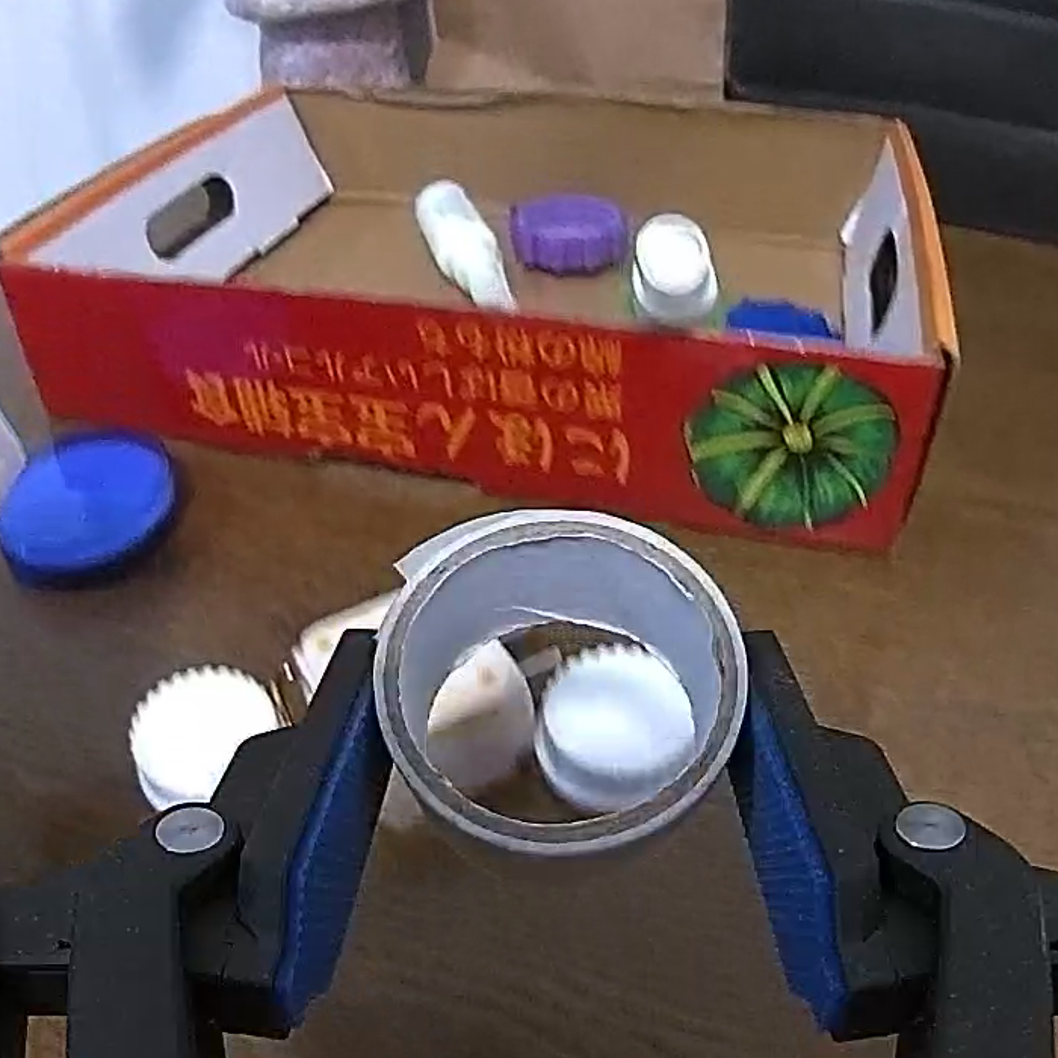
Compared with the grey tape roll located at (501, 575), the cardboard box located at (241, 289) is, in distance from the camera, farther.
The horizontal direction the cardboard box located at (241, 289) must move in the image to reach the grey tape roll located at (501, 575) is right.
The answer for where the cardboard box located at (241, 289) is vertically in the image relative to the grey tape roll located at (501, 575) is up.
